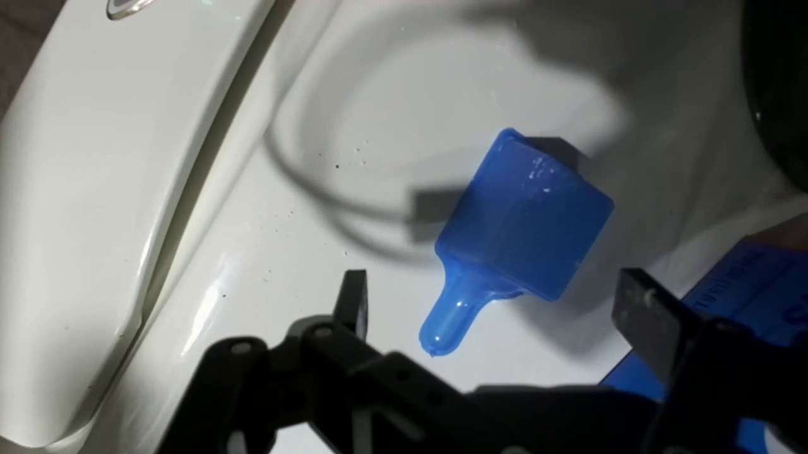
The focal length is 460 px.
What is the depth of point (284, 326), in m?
0.233
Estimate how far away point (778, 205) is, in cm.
29.9
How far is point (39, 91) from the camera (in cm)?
24.3
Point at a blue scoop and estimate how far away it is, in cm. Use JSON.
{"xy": [531, 213], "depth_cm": 20.4}
